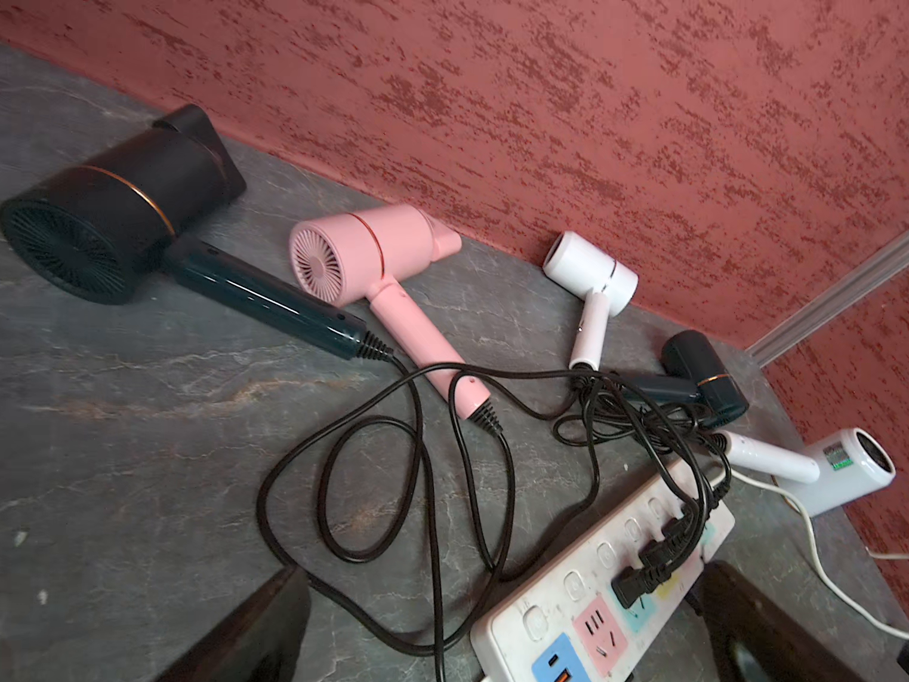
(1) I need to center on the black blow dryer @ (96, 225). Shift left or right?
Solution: Left.
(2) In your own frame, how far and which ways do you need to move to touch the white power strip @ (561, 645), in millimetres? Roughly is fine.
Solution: Right by 36 millimetres, down by 177 millimetres and forward by 86 millimetres.
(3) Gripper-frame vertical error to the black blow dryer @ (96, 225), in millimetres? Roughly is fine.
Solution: Up by 48 millimetres.
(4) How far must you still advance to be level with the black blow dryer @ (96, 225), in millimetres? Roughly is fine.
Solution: 169 millimetres.
